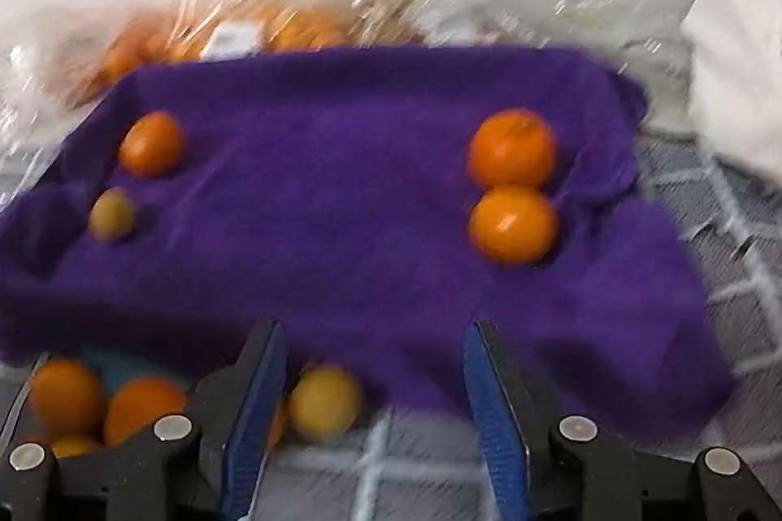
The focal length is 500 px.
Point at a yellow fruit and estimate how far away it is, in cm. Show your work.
Location: (325, 403)
Opposite edges: (296, 385), (353, 423)
Apparent span = sqrt((353 - 296)^2 + (423 - 385)^2) = 69 px
Physical span: about 2.4 cm
Depth = focal length * physical span / apparent span = 500 * 2.4 / 69 = 17.4 cm
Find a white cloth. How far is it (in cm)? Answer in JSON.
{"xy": [777, 106], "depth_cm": 19.6}
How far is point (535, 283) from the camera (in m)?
0.204
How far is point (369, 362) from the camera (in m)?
0.168
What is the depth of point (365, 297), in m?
0.213
